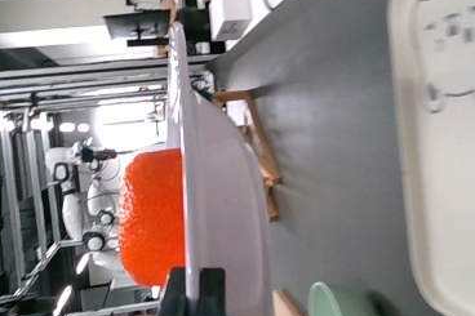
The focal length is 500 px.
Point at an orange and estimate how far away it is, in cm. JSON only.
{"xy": [152, 230], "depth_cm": 20.3}
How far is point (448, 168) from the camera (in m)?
0.38
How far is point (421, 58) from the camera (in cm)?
40.2
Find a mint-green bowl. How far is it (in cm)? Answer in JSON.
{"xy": [341, 312], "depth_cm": 50.4}
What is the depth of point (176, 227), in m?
0.20
